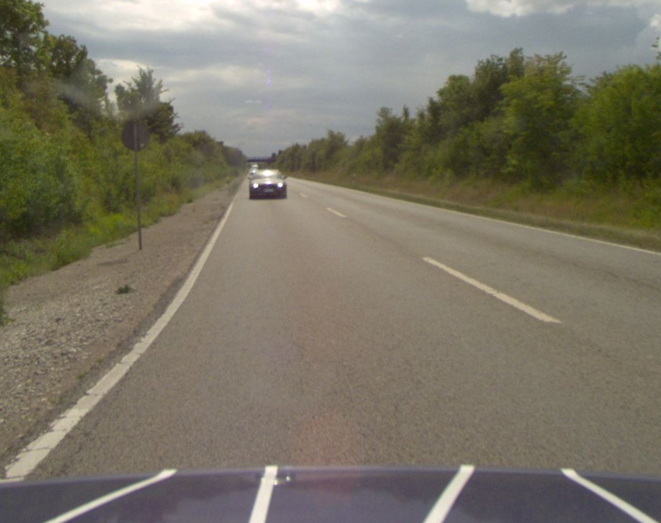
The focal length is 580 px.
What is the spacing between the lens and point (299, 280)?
855cm

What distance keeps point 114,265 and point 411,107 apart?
45296 millimetres

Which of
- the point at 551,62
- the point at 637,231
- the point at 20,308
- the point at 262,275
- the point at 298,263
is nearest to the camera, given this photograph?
the point at 20,308

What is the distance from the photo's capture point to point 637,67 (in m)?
23.0

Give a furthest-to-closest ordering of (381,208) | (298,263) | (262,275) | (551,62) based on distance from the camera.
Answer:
(551,62) > (381,208) > (298,263) > (262,275)

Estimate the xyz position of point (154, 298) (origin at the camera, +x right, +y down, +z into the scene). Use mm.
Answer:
(-2395, 467, 7671)

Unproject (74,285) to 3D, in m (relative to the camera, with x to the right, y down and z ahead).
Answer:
(-4.12, 0.37, 8.98)

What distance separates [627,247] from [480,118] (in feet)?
73.9

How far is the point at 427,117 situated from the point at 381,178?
240 inches

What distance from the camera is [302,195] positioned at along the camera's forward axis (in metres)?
29.6

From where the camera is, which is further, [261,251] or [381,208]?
[381,208]

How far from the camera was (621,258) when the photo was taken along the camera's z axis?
389 inches

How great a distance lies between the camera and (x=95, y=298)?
7.90m

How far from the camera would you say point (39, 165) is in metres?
13.8

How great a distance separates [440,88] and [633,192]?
81.8 ft

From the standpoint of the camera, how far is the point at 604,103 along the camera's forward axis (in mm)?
19820

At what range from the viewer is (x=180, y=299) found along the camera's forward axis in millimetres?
7429

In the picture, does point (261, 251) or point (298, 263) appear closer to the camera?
point (298, 263)

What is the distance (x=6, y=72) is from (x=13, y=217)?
10.7m

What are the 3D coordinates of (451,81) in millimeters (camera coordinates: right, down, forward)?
(7925, -12164, 38560)

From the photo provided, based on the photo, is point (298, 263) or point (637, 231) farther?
point (637, 231)

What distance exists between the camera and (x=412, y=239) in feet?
41.3

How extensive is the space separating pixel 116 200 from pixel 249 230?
6.41 metres
